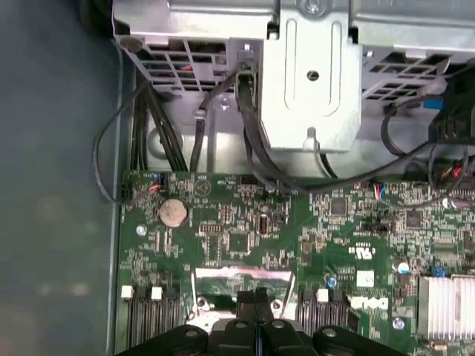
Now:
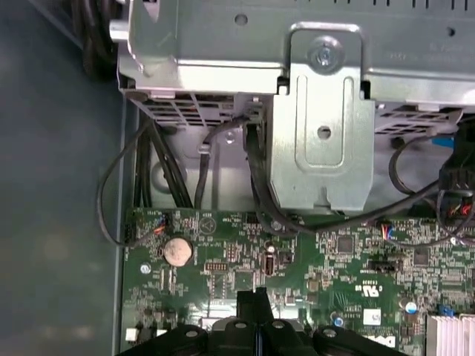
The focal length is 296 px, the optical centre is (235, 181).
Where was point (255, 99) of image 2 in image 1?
[246, 47]
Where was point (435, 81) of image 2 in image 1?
[421, 27]
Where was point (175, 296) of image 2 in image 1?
[170, 257]
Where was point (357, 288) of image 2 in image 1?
[350, 250]
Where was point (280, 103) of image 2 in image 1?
[270, 48]
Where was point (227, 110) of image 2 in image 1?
[220, 67]
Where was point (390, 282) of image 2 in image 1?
[383, 244]
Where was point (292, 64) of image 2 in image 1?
[282, 9]
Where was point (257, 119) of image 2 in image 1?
[249, 72]
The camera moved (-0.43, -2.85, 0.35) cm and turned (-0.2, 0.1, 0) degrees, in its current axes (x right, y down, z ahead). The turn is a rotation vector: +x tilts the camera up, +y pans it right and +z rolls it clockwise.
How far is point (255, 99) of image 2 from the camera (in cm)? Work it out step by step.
In image 1: (246, 47)
Lens distortion: small
Corrected for the turn = (246, 47) rotated by (0.2, -0.1, 0) degrees = (245, 46)
Disparity in y = 46 - 99 = -53 px
Pixels from centre = 46 - 181 = -135 px
Depth = (focal length * move down - pixels from centre * move ahead) / disparity = (296 * (-2.85) - (-135) * 0.35) / (-53) = (-843.6 - (-47.25)) / (-53) = -796.35 / (-53) = 15.0 cm
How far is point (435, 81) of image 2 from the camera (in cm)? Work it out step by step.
In image 1: (421, 27)
Lens distortion: small
Corrected for the turn = (421, 27) rotated by (0.2, -0.1, 0) degrees = (421, 26)
Disparity in y = 26 - 81 = -55 px
Pixels from centre = 26 - 181 = -155 px
Depth = (focal length * move down - pixels from centre * move ahead) / disparity = (296 * (-2.85) - (-155) * 0.35) / (-55) = (-843.6 - (-54.25)) / (-55) = -789.35 / (-55) = 14.4 cm
